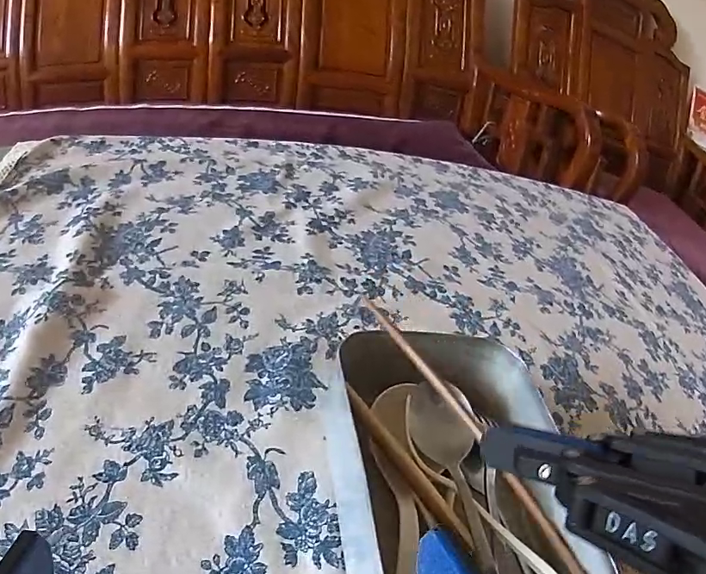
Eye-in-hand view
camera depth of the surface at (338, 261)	47.4 cm
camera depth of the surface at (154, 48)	116.7 cm
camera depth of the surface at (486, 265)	53.0 cm
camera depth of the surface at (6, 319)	33.0 cm
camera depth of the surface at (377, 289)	44.4 cm
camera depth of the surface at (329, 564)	23.5 cm
